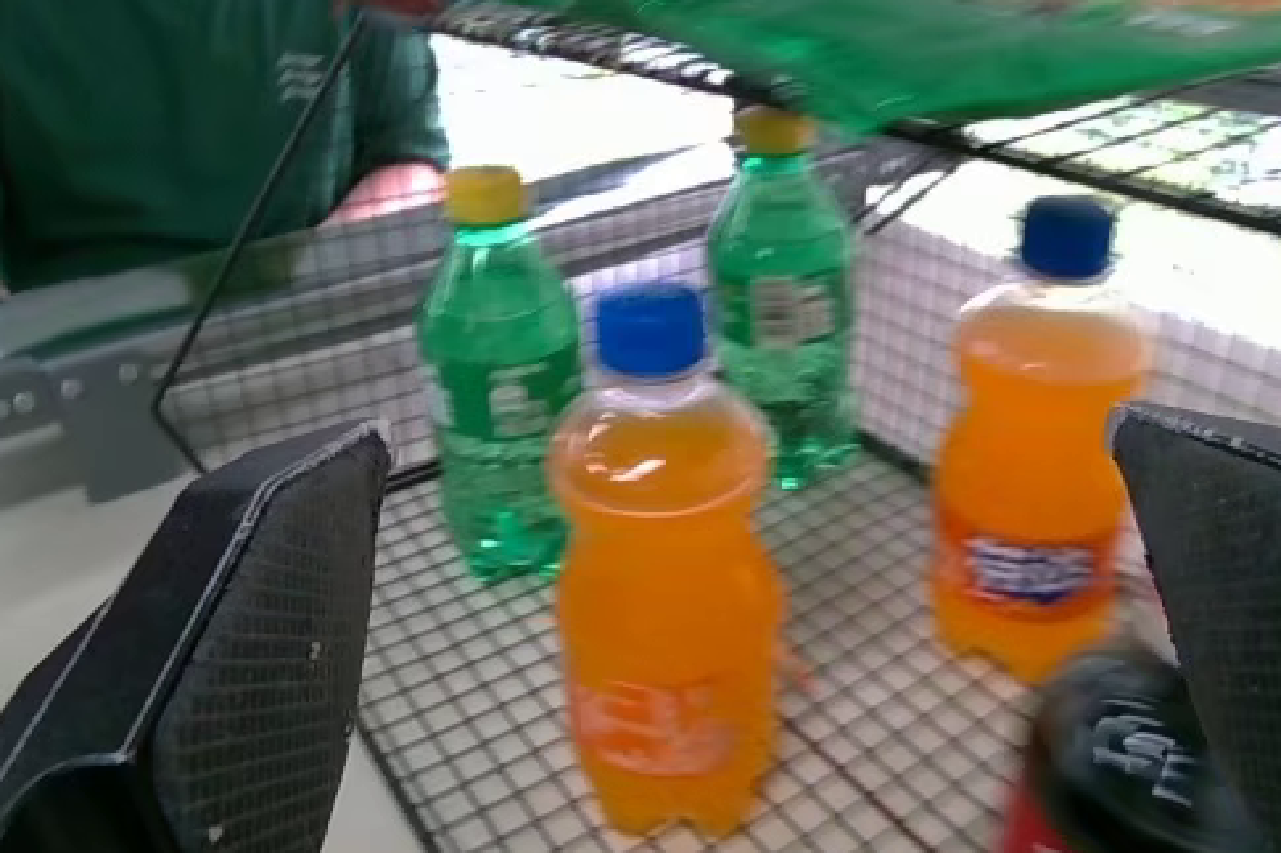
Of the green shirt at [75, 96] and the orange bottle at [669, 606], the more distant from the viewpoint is the green shirt.
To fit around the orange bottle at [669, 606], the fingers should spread 5.2 cm.
